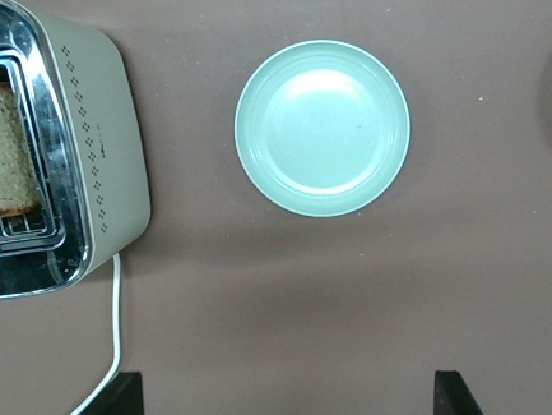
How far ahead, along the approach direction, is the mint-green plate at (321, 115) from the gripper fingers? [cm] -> 42.2 centimetres
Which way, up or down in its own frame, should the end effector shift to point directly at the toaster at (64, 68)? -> up
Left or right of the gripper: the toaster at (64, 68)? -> left
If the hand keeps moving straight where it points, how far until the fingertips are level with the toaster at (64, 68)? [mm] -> 266 millimetres
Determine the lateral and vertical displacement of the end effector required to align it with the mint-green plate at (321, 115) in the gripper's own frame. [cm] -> 1.0 centimetres to the right / 11.7 centimetres up
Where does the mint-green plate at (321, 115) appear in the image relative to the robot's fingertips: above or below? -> above
